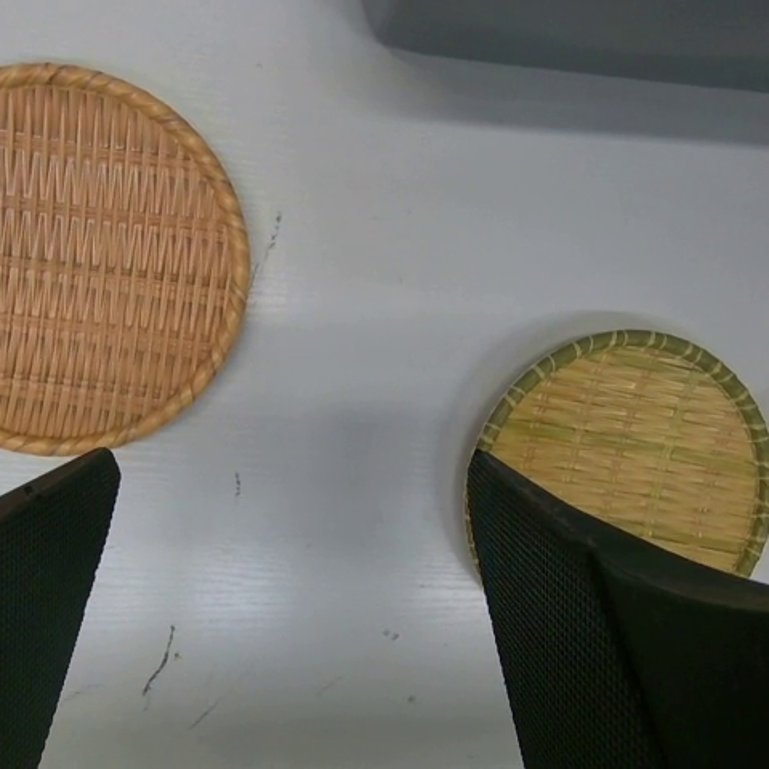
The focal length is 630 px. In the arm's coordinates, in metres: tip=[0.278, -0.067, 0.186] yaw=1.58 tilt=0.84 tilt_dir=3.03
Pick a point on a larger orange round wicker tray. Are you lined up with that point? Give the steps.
Larger orange round wicker tray: at (48, 252)
Going straight down, the gripper lands at: (255, 406)
Error right in the picture ≈ -0.098 m
Error up in the picture ≈ 0.074 m
Picture right, in the arm's axes = (cos(yaw), sin(yaw)) = (cos(1.58), sin(1.58)) = (-0.009, 1.000)
Picture up, in the arm's axes = (-sin(yaw), cos(yaw)) = (-1.000, -0.009)
Move = error right × picture right + error up × picture up = -0.098 × (-0.009, 1.000) + 0.074 × (-1.000, -0.009) = (-0.073, -0.099) m
New position = tip + move = (0.278, -0.067) + (-0.073, -0.099) = (0.205, -0.166) m
Distance to move = √((-0.073)² + (-0.099)²) = 0.123 m
Lined up (within 0.02 m)? 0.123 ≥ 0.02, so no
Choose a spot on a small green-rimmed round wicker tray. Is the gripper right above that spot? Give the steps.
Small green-rimmed round wicker tray: at (632, 425)
Going straight down, the gripper lands at: (255, 406)
Error right in the picture ≈ 0.203 m
Error up in the picture ≈ -0.010 m
Picture right, in the arm's axes = (cos(yaw), sin(yaw)) = (cos(1.58), sin(1.58)) = (-0.009, 1.000)
Picture up, in the arm's axes = (-sin(yaw), cos(yaw)) = (-1.000, -0.009)
Move = error right × picture right + error up × picture up = 0.203 × (-0.009, 1.000) + (-0.010) × (-1.000, -0.009) = (0.008, 0.203) m
New position = tip + move = (0.278, -0.067) + (0.008, 0.203) = (0.286, 0.136) m
Distance to move = √(0.008² + 0.203²) = 0.203 m
Lined up (within 0.02 m)? 0.203 ≥ 0.02, so no
